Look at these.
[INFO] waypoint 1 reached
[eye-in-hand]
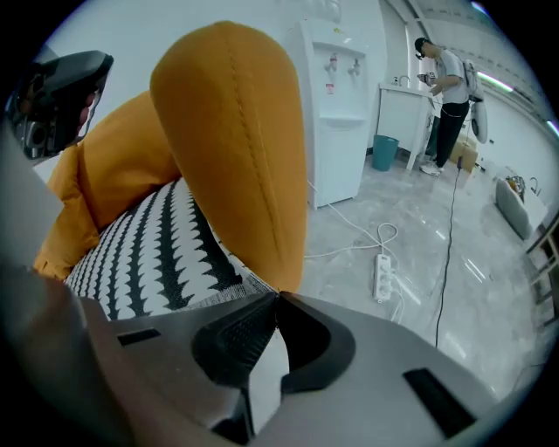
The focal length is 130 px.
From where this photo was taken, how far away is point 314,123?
46.7 cm
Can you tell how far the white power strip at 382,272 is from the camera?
49.7 cm
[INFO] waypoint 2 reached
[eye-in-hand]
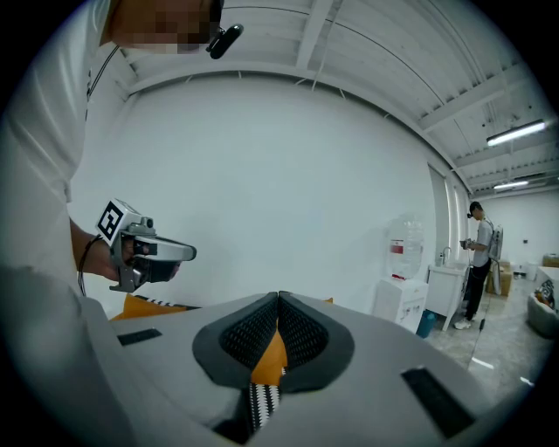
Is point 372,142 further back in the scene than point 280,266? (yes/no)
yes
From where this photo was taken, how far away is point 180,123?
81.7 cm
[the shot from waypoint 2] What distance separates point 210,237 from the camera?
80.0 cm
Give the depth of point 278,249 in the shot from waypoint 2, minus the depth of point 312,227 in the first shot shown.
12.6 cm
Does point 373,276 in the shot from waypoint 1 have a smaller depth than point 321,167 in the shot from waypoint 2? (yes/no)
yes
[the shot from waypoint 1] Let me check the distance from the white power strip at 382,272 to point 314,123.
72.5 cm
